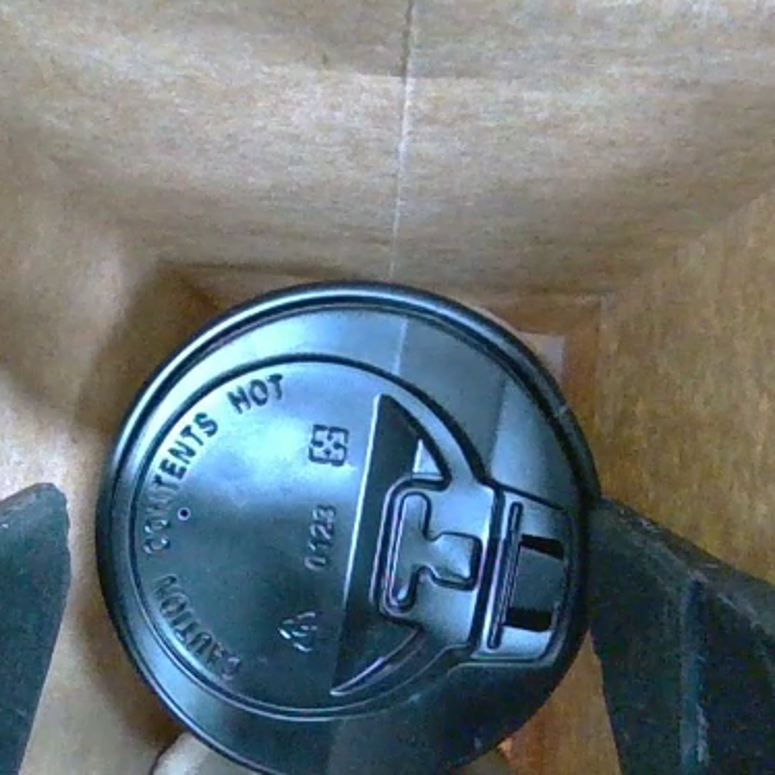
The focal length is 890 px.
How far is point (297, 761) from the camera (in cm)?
13.8
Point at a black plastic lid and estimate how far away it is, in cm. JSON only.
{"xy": [351, 492], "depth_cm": 13.6}
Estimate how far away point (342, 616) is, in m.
0.14
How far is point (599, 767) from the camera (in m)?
0.20
